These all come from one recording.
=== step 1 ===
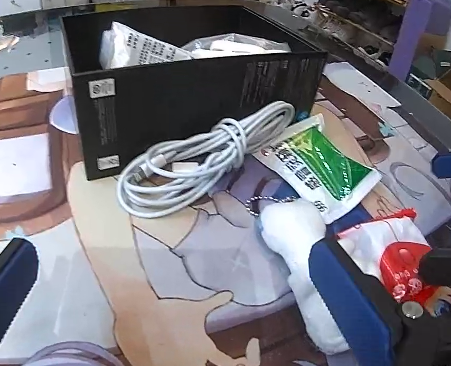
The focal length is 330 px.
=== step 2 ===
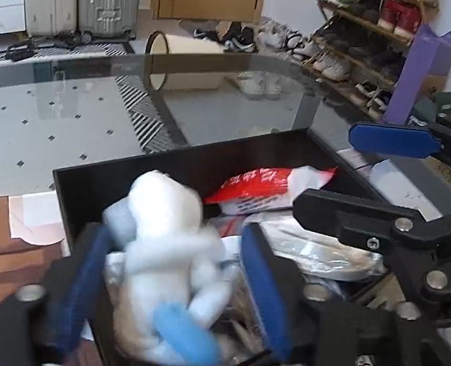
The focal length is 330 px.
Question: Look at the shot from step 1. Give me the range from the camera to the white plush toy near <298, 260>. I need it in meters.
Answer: 0.16 m from the camera.

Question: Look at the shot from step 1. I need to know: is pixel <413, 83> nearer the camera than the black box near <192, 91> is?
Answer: no

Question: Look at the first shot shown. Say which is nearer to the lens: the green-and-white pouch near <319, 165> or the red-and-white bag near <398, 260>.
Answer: The red-and-white bag, it seems.

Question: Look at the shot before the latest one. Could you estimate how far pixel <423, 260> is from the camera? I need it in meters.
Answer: It's about 0.13 m away.

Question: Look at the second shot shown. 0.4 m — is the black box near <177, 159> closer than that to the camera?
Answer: yes

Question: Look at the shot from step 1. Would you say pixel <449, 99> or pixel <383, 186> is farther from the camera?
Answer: Pixel <449, 99>, by depth.

